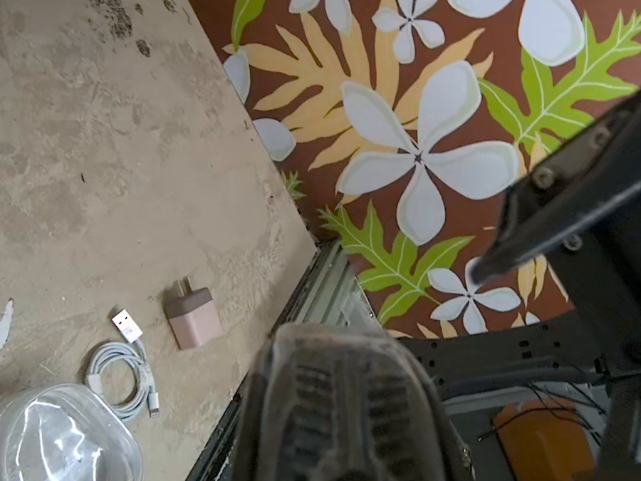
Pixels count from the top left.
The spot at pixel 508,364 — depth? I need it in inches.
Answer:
17.8 inches
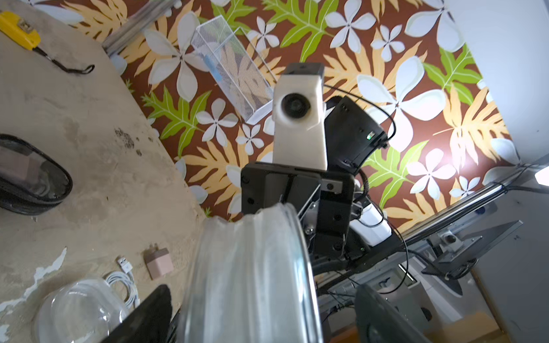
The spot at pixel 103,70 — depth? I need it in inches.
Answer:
24.0 inches
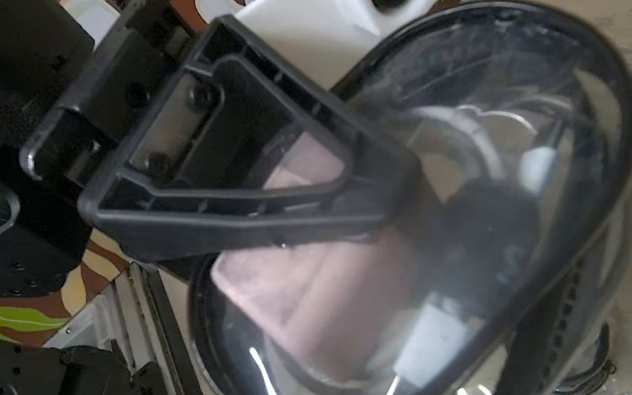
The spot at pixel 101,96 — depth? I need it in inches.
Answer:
4.9 inches
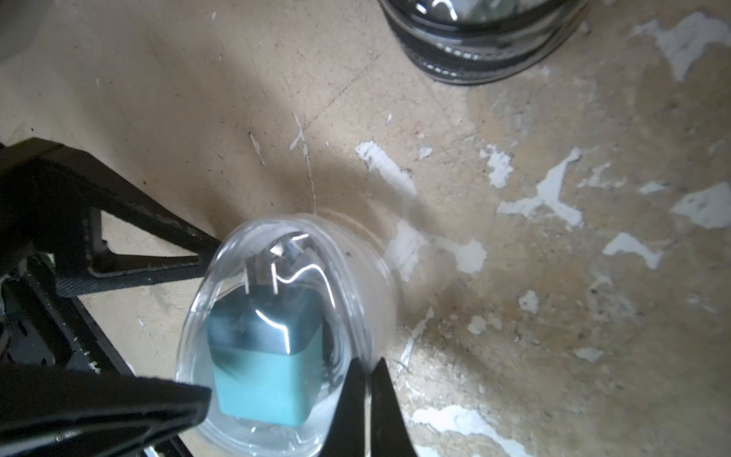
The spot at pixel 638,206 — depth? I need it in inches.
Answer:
3.5 inches
